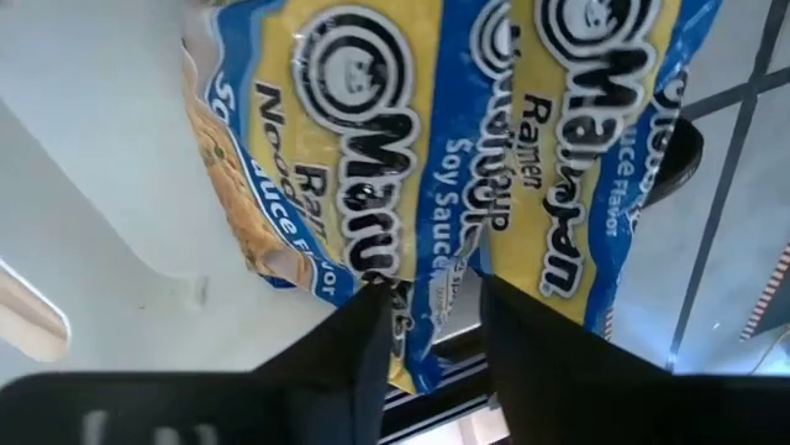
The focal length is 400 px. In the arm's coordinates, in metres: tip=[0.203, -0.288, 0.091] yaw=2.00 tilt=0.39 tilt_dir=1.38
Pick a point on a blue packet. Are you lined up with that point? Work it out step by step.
Blue packet: at (495, 147)
Spot straight below the gripper: (437, 291)
Offset right in the image: about 0.006 m
Offset up in the image: about 0.045 m
Image right, in the arm's axes = (cos(yaw), sin(yaw)) = (cos(2.00), sin(2.00)) = (-0.416, 0.909)
Image up, in the arm's axes = (-sin(yaw), cos(yaw)) = (-0.909, -0.416)
Move = offset right * image right + offset up * image up = 0.006 * (-0.416, 0.909) + 0.045 * (-0.909, -0.416) = (-0.043, -0.013) m
Goal = tip + move = (0.203, -0.288) + (-0.043, -0.013) = (0.160, -0.301) m
Length of the move = sqrt((-0.043)^2 + (-0.013)^2) = 0.045 m
Lined up (within 0.02 m)? 0.045 >= 0.02, so no
